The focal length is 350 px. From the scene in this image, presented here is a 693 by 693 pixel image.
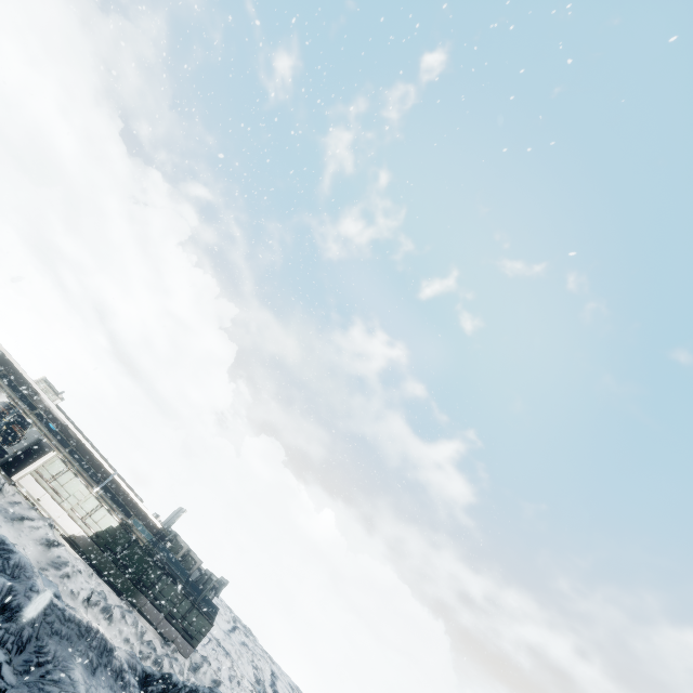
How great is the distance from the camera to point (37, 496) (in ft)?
78.8

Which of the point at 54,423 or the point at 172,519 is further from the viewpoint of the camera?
the point at 172,519

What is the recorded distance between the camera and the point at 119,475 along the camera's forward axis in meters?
32.2

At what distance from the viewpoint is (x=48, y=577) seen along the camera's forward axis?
18969mm

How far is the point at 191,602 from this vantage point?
27.4 meters

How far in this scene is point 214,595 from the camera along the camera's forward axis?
3931 centimetres

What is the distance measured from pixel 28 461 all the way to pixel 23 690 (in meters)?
19.8

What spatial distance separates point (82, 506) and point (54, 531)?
1968 millimetres

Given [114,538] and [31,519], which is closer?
[31,519]

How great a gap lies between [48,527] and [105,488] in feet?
33.6

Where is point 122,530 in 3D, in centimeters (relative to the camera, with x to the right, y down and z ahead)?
(-1689, 1386, 2617)

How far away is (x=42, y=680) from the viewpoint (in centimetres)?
1031

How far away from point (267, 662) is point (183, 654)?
102 feet

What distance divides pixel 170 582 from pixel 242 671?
777 inches

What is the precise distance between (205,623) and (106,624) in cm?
922

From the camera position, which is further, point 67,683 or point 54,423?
point 54,423

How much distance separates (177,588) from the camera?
2711 cm

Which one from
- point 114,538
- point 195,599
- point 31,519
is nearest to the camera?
point 31,519

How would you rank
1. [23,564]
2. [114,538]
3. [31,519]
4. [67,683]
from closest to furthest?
[67,683] < [23,564] < [31,519] < [114,538]

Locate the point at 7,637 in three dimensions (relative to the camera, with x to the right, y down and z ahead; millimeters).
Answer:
(-10195, 8731, 10406)

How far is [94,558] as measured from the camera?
979 inches

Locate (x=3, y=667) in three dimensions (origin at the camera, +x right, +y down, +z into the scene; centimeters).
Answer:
(-960, 900, 971)

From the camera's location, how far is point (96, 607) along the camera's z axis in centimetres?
2081
